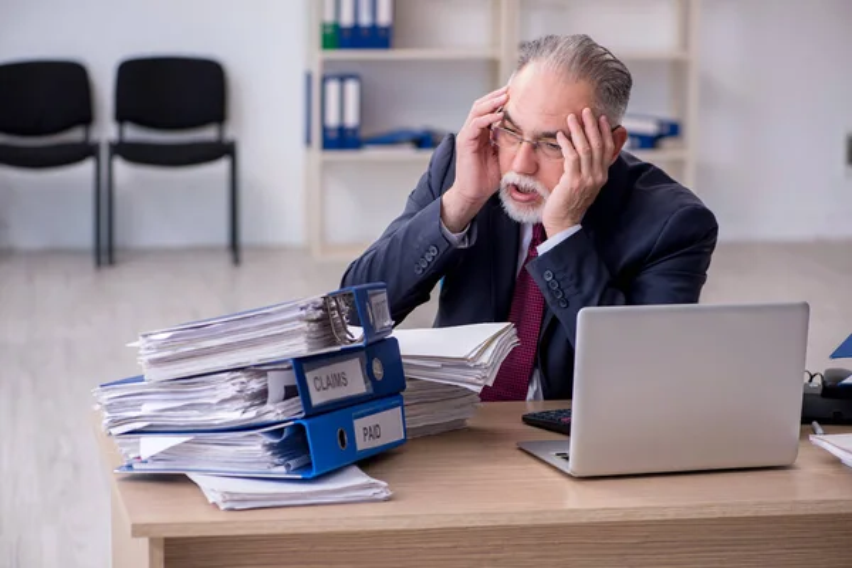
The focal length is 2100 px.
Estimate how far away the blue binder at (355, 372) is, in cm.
291.3
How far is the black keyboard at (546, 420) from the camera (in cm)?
339.5
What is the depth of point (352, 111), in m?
9.327
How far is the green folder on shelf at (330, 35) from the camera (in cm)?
928.2
